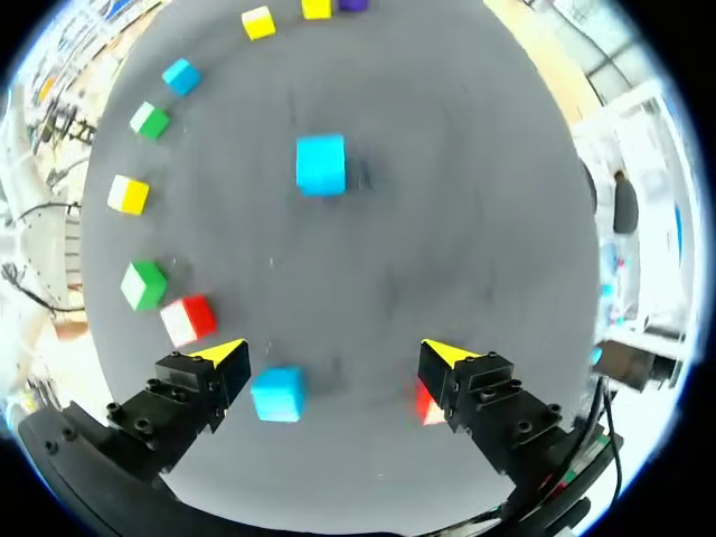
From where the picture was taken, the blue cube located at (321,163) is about 13.4 centimetres away.
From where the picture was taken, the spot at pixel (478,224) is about 16.1 centimetres away.
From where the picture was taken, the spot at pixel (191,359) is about 6.8 centimetres away.
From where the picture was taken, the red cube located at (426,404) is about 14.0 centimetres away.
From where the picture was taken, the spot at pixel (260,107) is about 16.4 centimetres away.
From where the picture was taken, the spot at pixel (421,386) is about 16.0 centimetres away.
